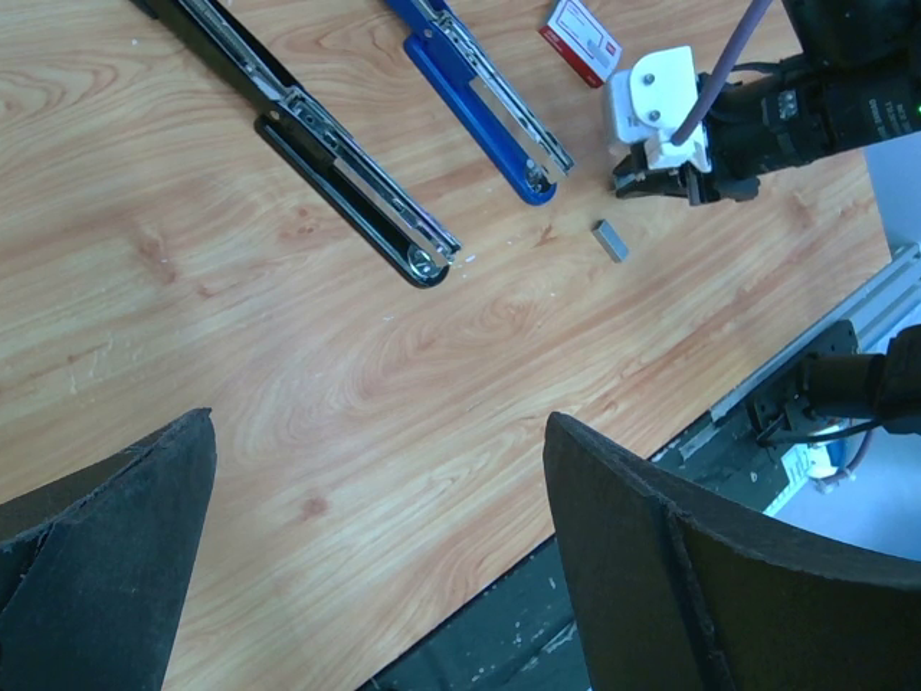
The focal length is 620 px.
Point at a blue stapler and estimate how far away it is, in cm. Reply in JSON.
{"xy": [446, 53], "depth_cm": 40.7}
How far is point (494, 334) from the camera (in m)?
0.444
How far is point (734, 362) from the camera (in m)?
0.576
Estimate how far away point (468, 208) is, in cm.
43.7
